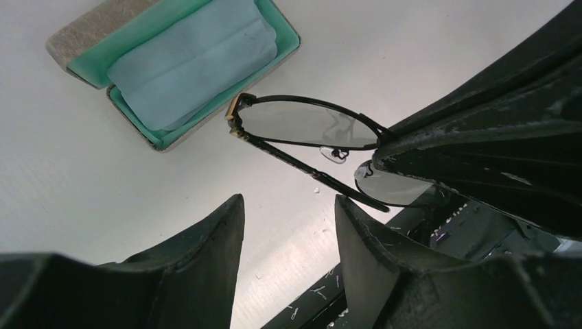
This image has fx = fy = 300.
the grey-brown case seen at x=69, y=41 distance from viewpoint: 16.5 cm
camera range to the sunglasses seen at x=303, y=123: 11.5 cm
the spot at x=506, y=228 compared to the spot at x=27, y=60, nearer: the spot at x=27, y=60
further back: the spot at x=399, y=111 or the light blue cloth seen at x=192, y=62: the spot at x=399, y=111
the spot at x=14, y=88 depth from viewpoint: 22.7 cm
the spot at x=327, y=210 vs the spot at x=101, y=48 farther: the spot at x=327, y=210
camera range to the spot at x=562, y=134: 7.5 cm
